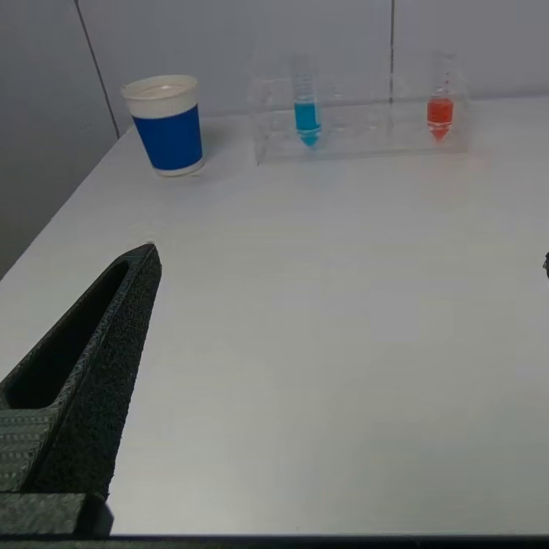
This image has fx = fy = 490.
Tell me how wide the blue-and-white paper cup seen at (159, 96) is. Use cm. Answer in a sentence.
A gripper closing on the blue-and-white paper cup seen at (159, 96) needs an opening of about 6.3 centimetres.
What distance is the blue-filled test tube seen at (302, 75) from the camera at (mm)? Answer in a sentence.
The blue-filled test tube seen at (302, 75) is at a depth of 687 millimetres.
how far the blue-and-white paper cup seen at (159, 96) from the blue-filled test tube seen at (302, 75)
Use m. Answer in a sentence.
The distance separating the blue-and-white paper cup seen at (159, 96) and the blue-filled test tube seen at (302, 75) is roughly 0.254 metres.
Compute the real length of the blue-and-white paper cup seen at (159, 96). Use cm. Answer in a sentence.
Measured along its longest side, the blue-and-white paper cup seen at (159, 96) is about 11.5 centimetres.
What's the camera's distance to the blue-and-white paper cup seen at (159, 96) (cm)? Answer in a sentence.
The blue-and-white paper cup seen at (159, 96) has a depth from the camera of 49.8 centimetres.
